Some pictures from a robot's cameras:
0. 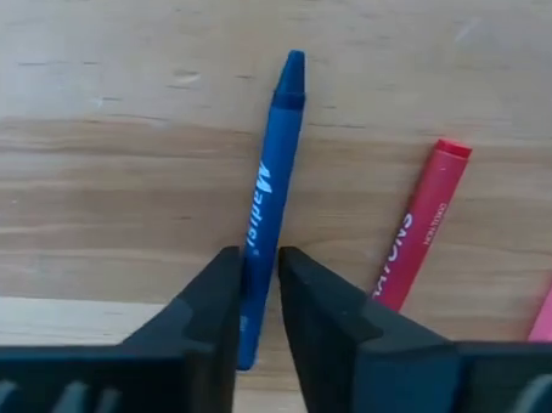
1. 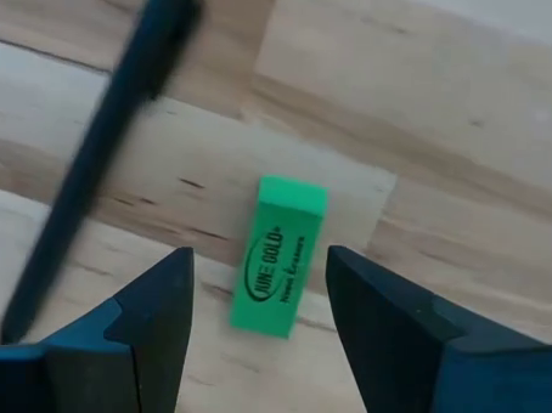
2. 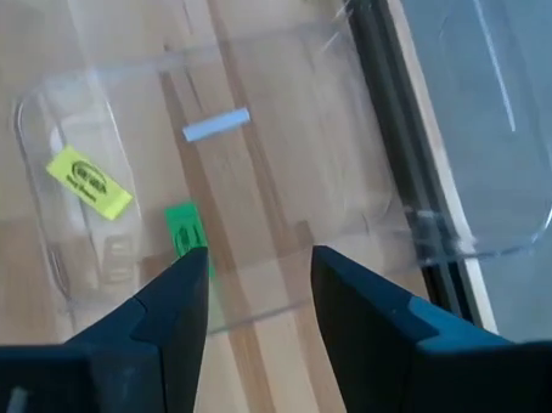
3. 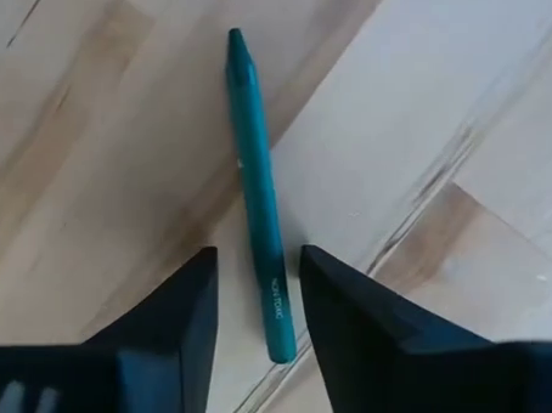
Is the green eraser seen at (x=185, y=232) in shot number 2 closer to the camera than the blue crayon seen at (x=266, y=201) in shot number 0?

no

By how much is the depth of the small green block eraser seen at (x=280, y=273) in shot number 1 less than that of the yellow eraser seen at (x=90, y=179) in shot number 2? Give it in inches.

4.8 inches

